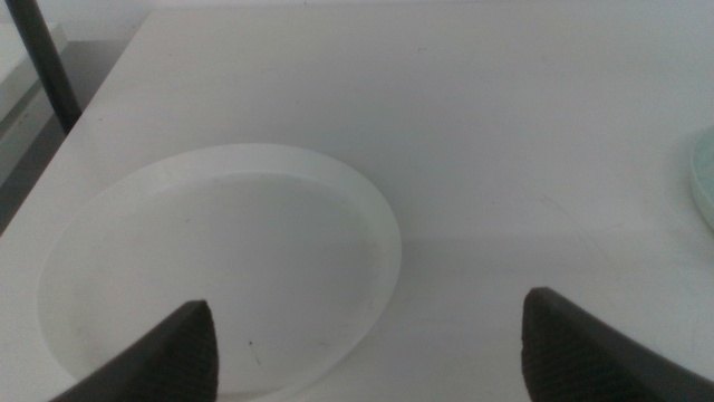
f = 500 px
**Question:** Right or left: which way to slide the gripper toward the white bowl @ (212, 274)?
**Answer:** left

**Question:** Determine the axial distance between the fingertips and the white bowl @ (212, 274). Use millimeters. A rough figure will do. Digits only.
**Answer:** 146

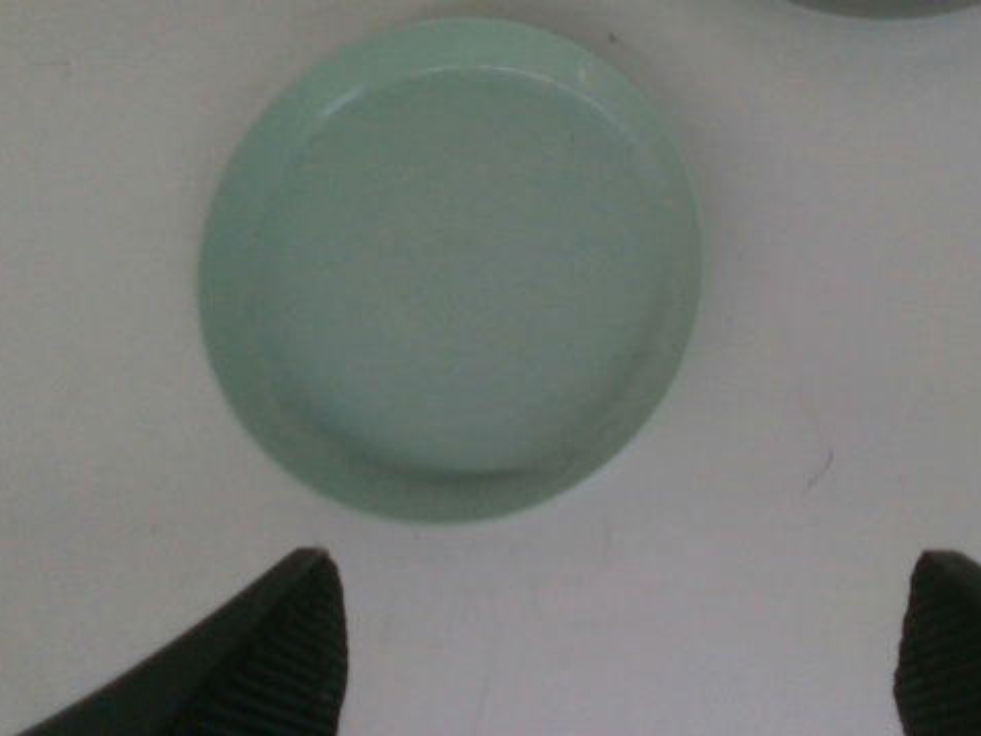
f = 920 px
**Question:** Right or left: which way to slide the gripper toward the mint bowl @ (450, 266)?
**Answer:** left

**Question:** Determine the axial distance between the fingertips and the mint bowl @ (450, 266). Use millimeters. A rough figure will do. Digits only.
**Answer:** 243

